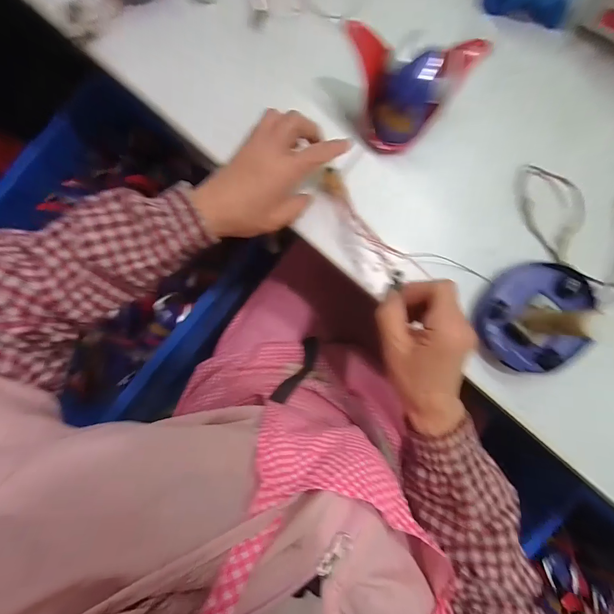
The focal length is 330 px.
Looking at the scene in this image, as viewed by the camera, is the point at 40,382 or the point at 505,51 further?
the point at 505,51

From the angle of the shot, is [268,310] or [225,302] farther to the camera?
[225,302]

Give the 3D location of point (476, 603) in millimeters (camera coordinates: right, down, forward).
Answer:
(138, 242, 268)

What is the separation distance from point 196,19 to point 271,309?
1.178 feet

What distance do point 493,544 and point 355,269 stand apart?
267 mm

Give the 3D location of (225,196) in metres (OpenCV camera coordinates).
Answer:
(-0.066, -0.089, 0.265)

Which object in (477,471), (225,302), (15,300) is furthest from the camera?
(225,302)

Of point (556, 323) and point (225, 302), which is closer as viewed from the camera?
point (556, 323)

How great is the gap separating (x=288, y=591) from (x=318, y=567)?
0.02m

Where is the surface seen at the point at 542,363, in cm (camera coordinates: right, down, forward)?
(23.4, 5.6, 32.6)

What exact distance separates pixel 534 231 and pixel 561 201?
36 millimetres

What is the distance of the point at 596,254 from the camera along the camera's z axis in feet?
1.13

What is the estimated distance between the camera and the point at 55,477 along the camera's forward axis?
17.6cm

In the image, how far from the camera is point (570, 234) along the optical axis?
0.34 m

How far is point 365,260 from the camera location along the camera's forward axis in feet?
1.14

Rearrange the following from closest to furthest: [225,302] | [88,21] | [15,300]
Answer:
[15,300] → [88,21] → [225,302]

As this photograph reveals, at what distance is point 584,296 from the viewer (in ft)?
1.06

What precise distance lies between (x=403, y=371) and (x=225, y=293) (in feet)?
1.39

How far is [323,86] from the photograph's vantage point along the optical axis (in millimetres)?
347

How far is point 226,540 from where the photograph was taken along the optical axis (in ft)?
0.55

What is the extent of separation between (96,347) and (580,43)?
0.83 m

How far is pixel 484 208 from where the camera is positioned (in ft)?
1.26

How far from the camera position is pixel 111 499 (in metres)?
0.17
